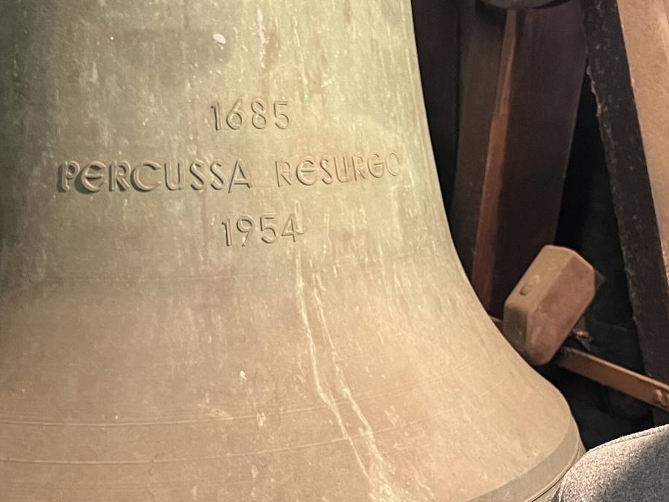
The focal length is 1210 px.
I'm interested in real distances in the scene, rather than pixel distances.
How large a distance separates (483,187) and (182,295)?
1.21 m

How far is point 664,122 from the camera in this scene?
1889 millimetres

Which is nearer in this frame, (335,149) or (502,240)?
(335,149)

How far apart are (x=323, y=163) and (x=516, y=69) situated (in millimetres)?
1078

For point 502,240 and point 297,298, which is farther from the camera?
point 502,240

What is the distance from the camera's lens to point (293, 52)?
4.18ft

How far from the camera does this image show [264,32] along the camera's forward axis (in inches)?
49.5

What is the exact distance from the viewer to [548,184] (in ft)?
7.83

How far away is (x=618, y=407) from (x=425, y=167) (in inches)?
42.6

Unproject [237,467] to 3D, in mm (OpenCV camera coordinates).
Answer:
(-92, 205, 1160)

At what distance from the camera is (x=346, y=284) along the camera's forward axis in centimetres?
130

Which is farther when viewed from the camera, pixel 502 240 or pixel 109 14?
pixel 502 240

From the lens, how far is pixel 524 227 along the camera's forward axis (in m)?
2.39

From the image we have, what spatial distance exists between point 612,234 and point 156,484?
1569 mm

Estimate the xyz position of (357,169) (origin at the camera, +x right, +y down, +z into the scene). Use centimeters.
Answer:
(3, -9, 132)

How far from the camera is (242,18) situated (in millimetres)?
1246

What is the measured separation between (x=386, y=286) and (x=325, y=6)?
31 cm

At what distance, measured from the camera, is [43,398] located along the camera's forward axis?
1210 millimetres

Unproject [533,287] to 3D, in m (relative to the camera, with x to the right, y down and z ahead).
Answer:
(0.35, 0.06, 2.10)

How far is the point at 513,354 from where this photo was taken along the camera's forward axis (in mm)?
1487

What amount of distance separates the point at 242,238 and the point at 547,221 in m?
1.28
